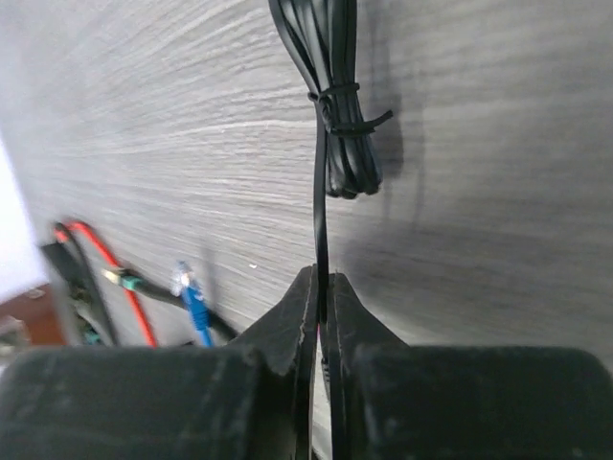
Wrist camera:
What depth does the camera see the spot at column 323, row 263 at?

~129 mm.

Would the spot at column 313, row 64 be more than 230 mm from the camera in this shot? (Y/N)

N.

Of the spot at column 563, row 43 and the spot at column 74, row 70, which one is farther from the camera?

The spot at column 74, row 70.

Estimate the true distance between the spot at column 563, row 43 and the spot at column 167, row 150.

~204 mm.

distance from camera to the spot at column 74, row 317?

~516 mm.

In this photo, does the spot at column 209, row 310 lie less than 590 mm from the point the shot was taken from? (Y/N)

Y.

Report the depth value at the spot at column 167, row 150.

~238 mm.

